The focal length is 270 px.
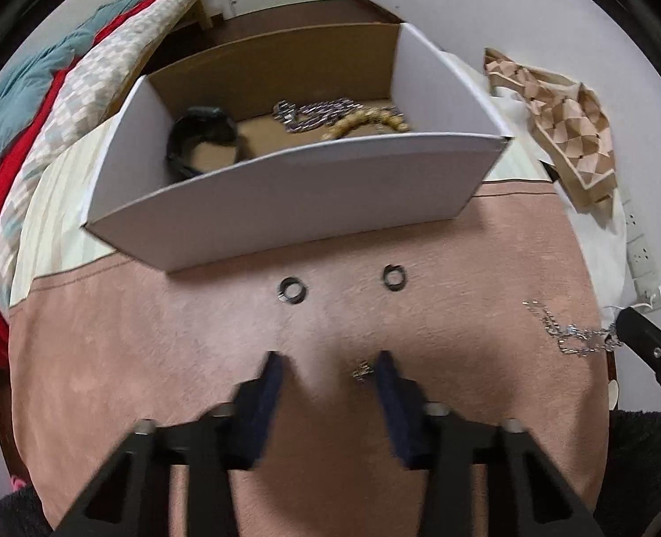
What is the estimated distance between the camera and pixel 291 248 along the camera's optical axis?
0.480 feet

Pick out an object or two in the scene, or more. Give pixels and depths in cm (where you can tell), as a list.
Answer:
- black band [201,132]
- white cardboard box [308,207]: 11.3 cm
- tan bead bracelet [370,121]
- silver link bracelet [317,112]
- tiny silvery earring [361,370]: 12.5 cm

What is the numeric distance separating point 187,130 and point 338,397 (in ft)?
0.66

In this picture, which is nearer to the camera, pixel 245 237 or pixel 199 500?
pixel 199 500

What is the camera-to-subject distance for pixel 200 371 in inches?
4.96

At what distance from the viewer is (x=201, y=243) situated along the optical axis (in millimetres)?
121

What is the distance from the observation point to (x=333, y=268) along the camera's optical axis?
0.466 feet

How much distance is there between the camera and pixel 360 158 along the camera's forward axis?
0.290 feet

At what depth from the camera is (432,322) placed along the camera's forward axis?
0.13 m

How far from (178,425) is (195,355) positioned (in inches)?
2.64

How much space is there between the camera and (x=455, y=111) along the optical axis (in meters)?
0.11

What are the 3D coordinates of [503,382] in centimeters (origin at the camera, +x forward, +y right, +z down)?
(11.9, 9.6, 6.1)

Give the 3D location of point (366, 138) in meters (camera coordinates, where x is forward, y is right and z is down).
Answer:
(0.080, 0.012, -0.042)

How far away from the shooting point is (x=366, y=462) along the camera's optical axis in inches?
4.31

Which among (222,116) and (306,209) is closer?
(306,209)

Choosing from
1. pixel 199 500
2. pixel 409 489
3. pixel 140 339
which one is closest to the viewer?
pixel 199 500

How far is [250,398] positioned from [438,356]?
0.09 metres

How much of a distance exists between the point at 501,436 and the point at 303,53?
0.716ft
